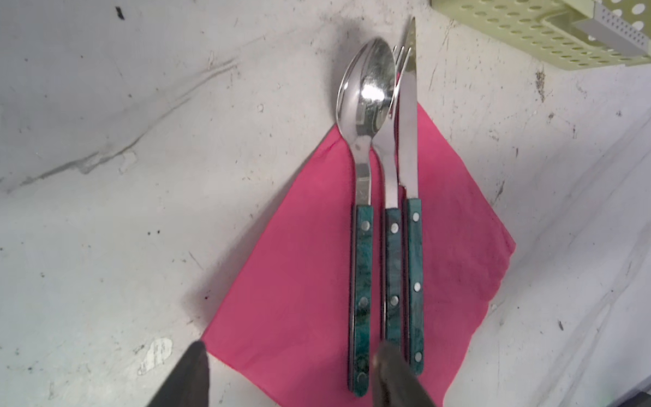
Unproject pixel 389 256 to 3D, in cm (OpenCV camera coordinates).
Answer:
(4.1, 3.1, 25.6)

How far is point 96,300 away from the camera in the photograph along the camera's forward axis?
0.176 meters

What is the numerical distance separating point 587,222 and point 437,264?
227 millimetres

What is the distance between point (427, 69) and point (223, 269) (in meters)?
0.199

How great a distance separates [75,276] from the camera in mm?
169

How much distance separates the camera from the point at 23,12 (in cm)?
14.5

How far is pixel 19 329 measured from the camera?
0.161 meters

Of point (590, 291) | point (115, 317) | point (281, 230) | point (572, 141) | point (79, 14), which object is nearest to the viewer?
point (79, 14)

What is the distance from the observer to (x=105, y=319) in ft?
0.586

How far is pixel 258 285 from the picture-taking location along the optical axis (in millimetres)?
208

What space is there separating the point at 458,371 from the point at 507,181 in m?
0.154

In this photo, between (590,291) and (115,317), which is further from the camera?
(590,291)

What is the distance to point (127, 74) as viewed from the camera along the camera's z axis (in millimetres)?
170

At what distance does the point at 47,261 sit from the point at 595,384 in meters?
0.521

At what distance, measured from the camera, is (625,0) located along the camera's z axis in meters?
0.336

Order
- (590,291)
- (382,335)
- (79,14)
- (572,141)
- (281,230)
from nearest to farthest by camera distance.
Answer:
(79,14) → (281,230) → (382,335) → (572,141) → (590,291)

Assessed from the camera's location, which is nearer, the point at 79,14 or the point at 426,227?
the point at 79,14

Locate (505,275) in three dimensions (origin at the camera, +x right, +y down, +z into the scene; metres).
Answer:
(0.156, 0.056, 0.347)

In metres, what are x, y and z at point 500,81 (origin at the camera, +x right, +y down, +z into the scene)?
(0.150, -0.100, 0.322)

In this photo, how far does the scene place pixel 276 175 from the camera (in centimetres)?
21.8

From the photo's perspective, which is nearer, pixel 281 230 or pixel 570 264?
pixel 281 230

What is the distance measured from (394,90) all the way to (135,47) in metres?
0.167

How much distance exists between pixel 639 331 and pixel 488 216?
32.2 cm
